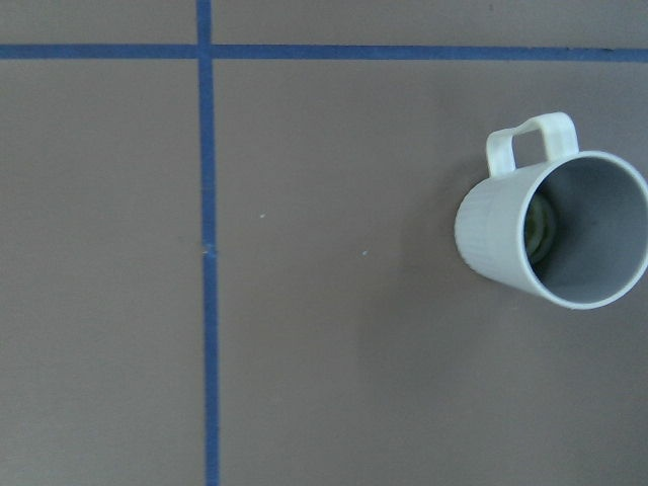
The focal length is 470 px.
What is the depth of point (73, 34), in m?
0.289
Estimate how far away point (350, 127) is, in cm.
31.3
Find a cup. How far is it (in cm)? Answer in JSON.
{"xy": [554, 228], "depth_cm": 30.7}
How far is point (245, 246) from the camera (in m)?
0.311
